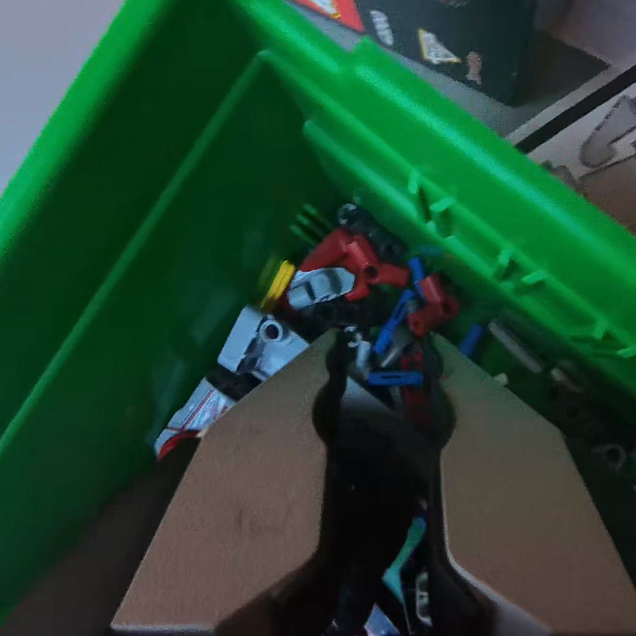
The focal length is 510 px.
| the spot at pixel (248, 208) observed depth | 0.14 m |
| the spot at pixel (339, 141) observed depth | 0.13 m |
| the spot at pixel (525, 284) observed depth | 0.11 m |
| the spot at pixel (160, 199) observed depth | 0.12 m |
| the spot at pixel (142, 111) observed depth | 0.10 m |
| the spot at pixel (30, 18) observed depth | 0.23 m |
